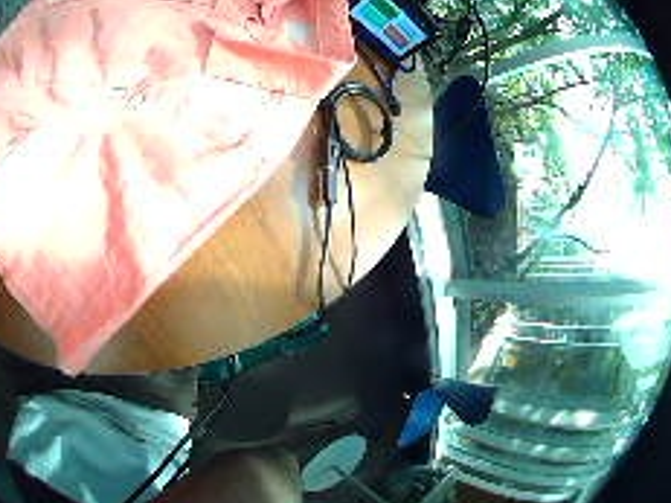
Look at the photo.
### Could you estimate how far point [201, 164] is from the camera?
4.6 in

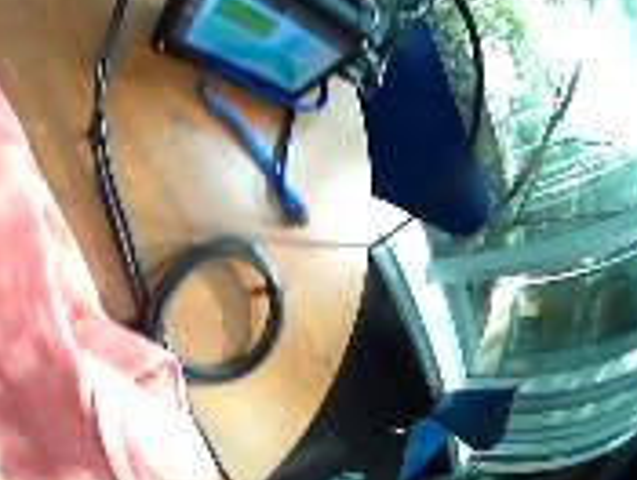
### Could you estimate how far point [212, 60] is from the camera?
6.8 in

